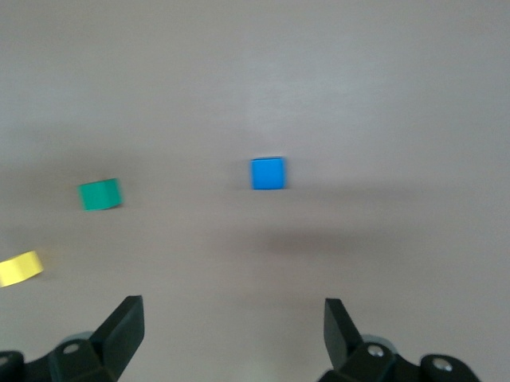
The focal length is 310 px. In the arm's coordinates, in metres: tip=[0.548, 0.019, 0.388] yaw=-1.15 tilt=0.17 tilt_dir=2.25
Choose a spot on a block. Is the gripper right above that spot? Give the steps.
Block: at (268, 170)
Spot straight below the gripper: (284, 191)
Offset right in the image ≈ -0.023 m
Offset up in the image ≈ 0.041 m
Image right, in the arm's axes = (cos(yaw), sin(yaw)) = (cos(-1.15), sin(-1.15)) = (0.408, -0.913)
Image up, in the arm's axes = (-sin(yaw), cos(yaw)) = (0.913, 0.408)
Move = offset right × image right + offset up × image up = -0.023 × (0.408, -0.913) + 0.041 × (0.913, 0.408) = (0.028, 0.038) m
New position = tip + move = (0.548, 0.019) + (0.028, 0.038) = (0.576, 0.057) m
Distance to move = √(0.028² + 0.038²) = 0.047 m
Lined up (within 0.02 m)? 0.047 ≥ 0.02, so no
